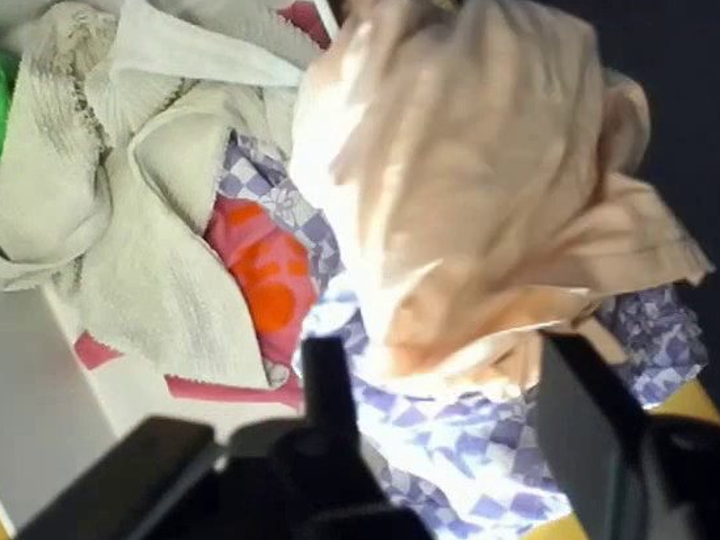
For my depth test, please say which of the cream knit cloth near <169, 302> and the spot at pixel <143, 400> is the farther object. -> spot at pixel <143, 400>
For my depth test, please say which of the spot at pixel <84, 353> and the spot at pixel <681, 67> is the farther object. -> spot at pixel <681, 67>
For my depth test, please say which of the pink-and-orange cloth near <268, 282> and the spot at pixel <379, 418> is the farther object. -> pink-and-orange cloth near <268, 282>
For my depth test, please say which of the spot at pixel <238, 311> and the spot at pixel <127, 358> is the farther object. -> spot at pixel <127, 358>
